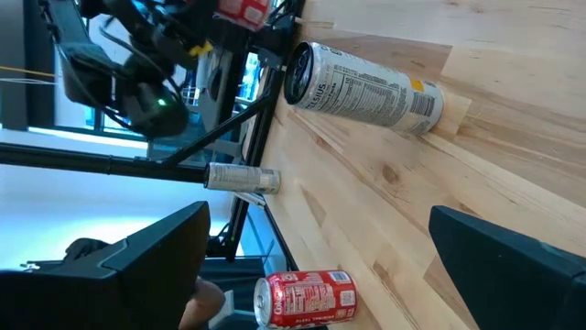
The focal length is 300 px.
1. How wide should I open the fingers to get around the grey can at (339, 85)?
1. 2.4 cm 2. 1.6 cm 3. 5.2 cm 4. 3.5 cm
3. 5.2 cm
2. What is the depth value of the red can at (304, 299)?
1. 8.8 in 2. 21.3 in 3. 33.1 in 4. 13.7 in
4. 13.7 in
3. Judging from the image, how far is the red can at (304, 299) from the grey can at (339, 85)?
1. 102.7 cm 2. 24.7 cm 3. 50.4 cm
2. 24.7 cm
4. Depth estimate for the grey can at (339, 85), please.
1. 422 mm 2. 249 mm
2. 249 mm
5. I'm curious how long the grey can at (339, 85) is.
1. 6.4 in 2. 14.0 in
1. 6.4 in
